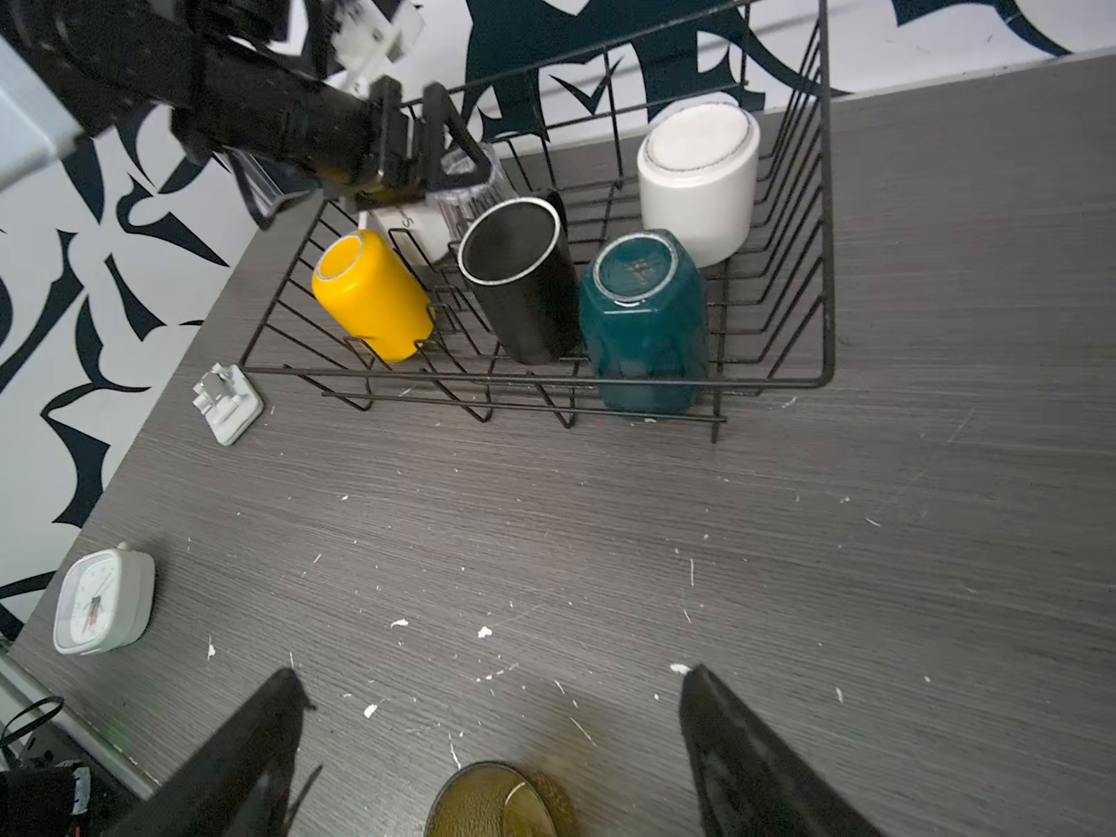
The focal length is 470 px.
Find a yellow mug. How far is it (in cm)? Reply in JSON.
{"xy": [363, 286], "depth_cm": 40.5}
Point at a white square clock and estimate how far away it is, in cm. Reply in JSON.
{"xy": [102, 612], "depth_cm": 46.4}
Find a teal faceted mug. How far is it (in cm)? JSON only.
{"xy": [642, 294], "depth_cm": 26.3}
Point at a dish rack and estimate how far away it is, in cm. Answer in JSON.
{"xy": [763, 361], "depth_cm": 35.8}
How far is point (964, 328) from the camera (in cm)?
31.8
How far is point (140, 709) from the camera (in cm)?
44.5
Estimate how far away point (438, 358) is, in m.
0.493
